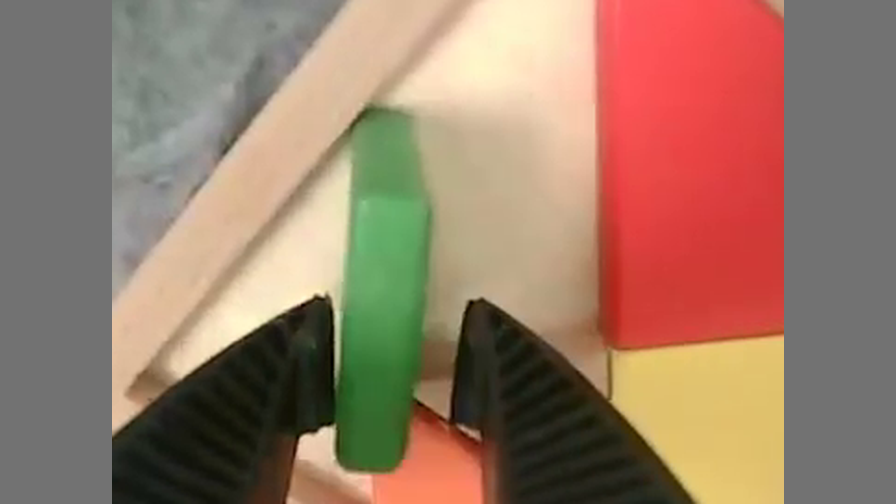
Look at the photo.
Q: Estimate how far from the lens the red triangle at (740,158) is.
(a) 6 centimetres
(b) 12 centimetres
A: b
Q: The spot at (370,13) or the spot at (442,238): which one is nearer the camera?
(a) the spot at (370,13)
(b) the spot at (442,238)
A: a
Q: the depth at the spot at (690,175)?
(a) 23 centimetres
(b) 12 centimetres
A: b
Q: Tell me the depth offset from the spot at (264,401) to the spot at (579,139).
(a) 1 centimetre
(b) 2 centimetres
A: b
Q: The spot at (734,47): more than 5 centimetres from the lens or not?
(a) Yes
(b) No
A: a
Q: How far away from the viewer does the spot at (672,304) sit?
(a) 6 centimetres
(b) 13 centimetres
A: b
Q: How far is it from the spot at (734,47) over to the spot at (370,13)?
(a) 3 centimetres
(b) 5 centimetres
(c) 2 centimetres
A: b
